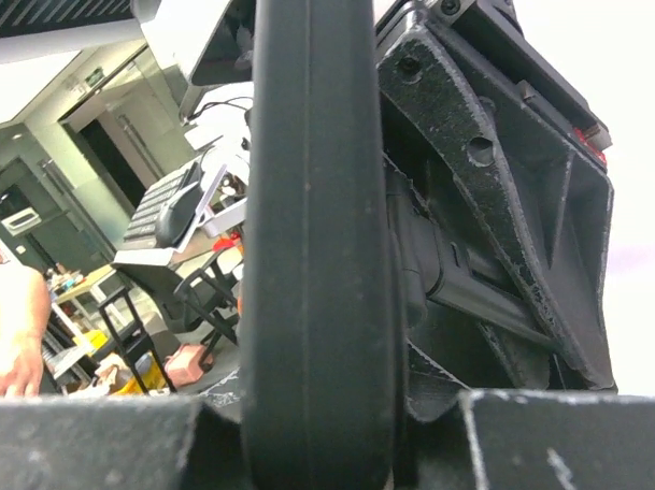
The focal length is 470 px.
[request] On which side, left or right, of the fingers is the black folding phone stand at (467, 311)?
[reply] right
